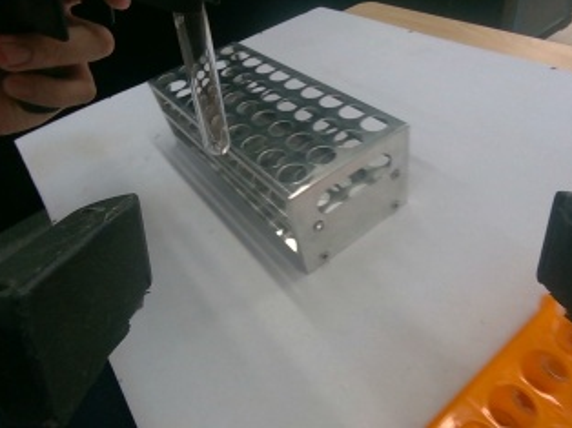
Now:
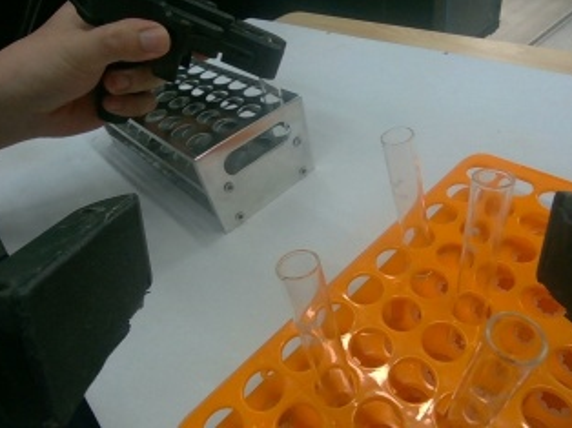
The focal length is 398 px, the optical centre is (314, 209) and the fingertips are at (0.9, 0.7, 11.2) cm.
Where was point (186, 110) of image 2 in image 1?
[273, 129]
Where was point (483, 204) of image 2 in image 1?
out of view
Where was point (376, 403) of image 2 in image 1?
out of view
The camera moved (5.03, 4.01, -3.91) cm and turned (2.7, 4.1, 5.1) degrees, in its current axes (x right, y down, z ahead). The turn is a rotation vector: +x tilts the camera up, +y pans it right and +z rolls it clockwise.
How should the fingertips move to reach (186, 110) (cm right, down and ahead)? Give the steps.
In image 1: (273, 129)
Lens distortion: small
Corrected for the turn = (273, 129) rotated by (-2.7, -4.1, -5.1) degrees = (238, 153)
Parallax in x = 238 − 186 = 52 px
Pixels from centre = 238 − 314 = -76 px
Depth = (focal length × move right − pixels from centre × move ahead) / parallax = (398 × 5.03 − (-76) × (-3.91)) / 52 = (2001.94 − 297.16) / 52 = 1704.78 / 52 = 32.8 cm
Right of the camera = (x − centre x) × depth / focal length = (186 − 314) × 32.8 / 398 = -10.5 cm
Down from the camera = (y − centre y) × depth / focal length = (110 − 209) × 32.8 / 398 = -8.2 cm
Offset = (right, down, depth) − fingertips = (-10.5, -8.2, 32.8) − (0.9, 0.7, 11.2) = (-11.4, -8.9, 21.6) cm
Between the fingers? no
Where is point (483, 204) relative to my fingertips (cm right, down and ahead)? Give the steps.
In image 1: out of view, so can't triangulate
Estimated depth ≈ 14.8 cm
Right of the camera = (x − centre x) × depth / focal length = (483 − 314) × 14.8 / 398 = 6.3 cm
Down from the camera = (y − centre y) × depth / focal length = (204 − 209) × 14.8 / 398 = -0.2 cm
Offset = (right, down, depth) − fingertips = (6.3, -0.2, 14.8) − (0.9, 0.7, 11.2) = (5.4, -0.9, 3.6) cm
Between the fingers? no
